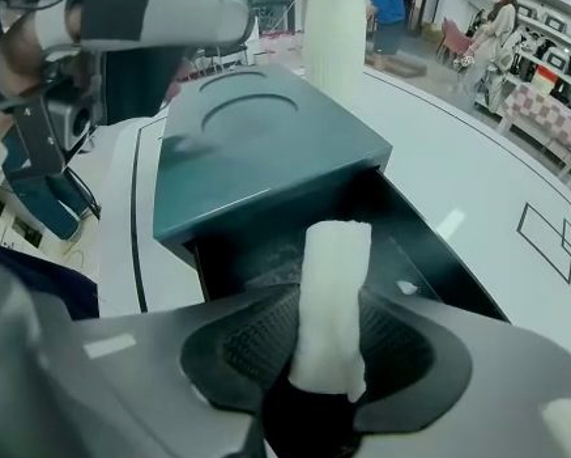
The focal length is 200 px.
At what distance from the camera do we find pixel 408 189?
0.177 m

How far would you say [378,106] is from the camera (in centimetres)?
26.9

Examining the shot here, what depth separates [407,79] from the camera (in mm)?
2093

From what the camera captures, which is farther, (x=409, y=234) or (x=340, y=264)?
(x=409, y=234)

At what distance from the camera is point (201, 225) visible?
101 mm

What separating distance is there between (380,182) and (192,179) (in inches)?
4.77

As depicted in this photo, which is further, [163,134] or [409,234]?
[163,134]

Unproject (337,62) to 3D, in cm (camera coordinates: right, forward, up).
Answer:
(5.9, 19.5, 21.7)

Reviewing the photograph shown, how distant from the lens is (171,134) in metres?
0.147

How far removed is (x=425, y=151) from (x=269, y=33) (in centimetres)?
444.4

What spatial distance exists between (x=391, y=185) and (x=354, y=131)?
0.154 ft

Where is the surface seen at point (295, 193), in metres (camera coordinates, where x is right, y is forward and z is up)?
(0.005, 0.108, 0.020)

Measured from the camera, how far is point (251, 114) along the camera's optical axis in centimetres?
14.8

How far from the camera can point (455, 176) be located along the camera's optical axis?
0.576 ft

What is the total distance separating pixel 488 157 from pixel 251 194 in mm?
330

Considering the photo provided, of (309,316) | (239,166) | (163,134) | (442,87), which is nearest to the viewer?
(309,316)

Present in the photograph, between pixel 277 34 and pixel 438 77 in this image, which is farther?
pixel 277 34

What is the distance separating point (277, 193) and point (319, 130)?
0.061m

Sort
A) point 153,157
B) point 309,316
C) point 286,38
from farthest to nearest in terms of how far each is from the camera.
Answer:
point 286,38, point 153,157, point 309,316

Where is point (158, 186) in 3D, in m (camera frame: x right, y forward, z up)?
(-0.079, 0.115, 0.023)

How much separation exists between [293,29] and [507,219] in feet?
16.366

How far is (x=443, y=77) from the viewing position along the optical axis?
207.9 centimetres

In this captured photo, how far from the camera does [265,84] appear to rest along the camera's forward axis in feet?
0.595
